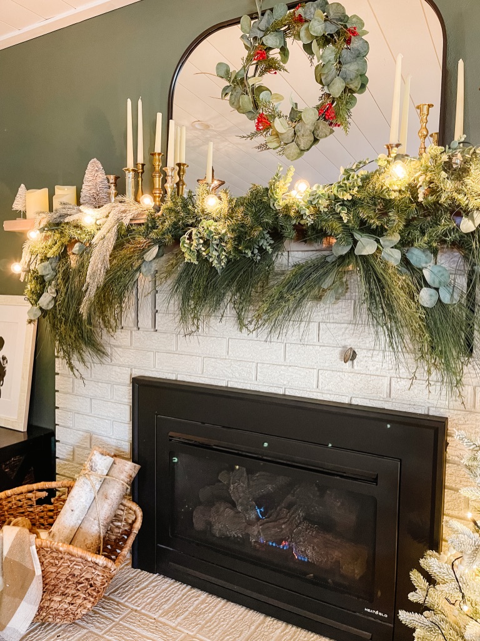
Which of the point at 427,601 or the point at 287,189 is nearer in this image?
the point at 427,601

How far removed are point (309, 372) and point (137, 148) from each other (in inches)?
44.1

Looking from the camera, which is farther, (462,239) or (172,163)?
(172,163)

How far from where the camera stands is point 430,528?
1.33 meters

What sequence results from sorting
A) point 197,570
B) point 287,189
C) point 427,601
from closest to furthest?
point 427,601, point 287,189, point 197,570

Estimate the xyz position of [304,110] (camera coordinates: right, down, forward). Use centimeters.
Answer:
(18, -59, 131)

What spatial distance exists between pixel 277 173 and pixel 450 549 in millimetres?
1067

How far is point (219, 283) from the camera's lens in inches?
56.9

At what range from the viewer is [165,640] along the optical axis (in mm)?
1462

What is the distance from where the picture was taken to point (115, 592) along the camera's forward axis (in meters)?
1.70

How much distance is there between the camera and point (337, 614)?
1487 mm

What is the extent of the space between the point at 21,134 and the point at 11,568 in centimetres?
186

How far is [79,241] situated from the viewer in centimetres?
167

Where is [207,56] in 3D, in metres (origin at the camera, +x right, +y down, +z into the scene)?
(-0.12, -0.95, 1.68)

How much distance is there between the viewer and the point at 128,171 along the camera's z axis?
1698 mm

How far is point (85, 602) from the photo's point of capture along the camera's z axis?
150cm

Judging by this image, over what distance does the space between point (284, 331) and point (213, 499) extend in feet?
2.26

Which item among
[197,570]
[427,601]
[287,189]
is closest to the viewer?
[427,601]

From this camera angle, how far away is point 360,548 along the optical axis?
4.81 ft

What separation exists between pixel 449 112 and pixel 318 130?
0.38 metres

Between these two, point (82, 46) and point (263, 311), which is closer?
point (263, 311)

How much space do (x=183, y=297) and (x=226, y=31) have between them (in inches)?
37.1

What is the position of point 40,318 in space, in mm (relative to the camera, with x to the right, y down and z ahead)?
(-928, -10, 2178)
